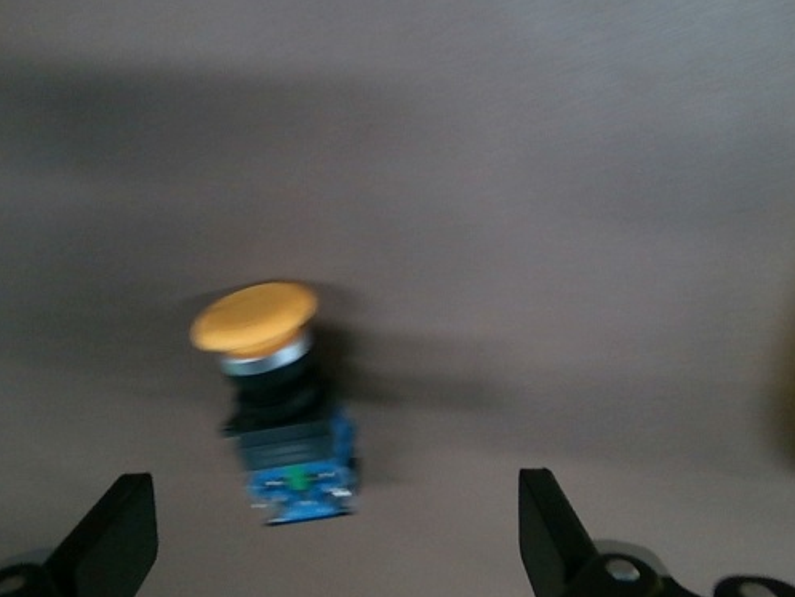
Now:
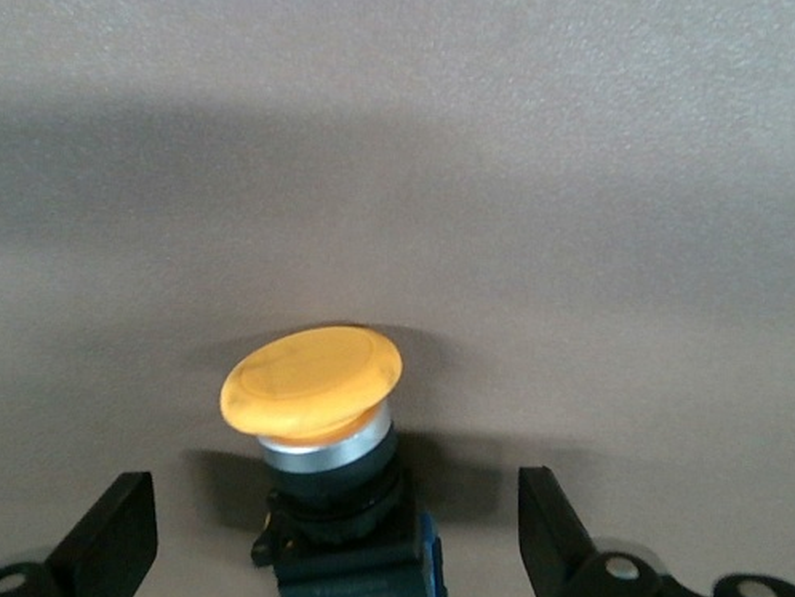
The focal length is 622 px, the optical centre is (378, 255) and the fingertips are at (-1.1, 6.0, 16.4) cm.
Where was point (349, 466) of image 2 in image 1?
[283, 368]
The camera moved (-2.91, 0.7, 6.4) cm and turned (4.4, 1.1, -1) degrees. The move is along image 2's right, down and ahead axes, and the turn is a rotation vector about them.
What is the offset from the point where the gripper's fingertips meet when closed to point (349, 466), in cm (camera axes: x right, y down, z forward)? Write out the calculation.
Same point in image 1: (283, 368)
Lens distortion: small
Corrected for the turn = (283, 368) rotated by (-4.4, -1.1, 1) degrees = (267, 417)
Disparity in x = 267 - 349 = -82 px
Pixels from centre = 267 - 378 = -111 px
Depth = (focal length × move right - pixels from centre × move ahead) / disparity = (622 × (-2.91) - (-111) × 6.4) / (-82) = (-1810.02 - (-710.4)) / (-82) = -1099.62 / (-82) = 13.4 cm
Right of the camera = (x - centre x) × depth / focal length = (349 - 378) × 13.4 / 622 = -0.6 cm
Down from the camera = (y - centre y) × depth / focal length = (466 - 255) × 13.4 / 622 = 4.5 cm
Offset = (right, down, depth) - fingertips = (-0.6, 4.5, 13.4) - (-1.1, 6.0, 16.4) = (0.5, -1.5, -3.0) cm
If I closed now, would that point be between the fingertips? maybe
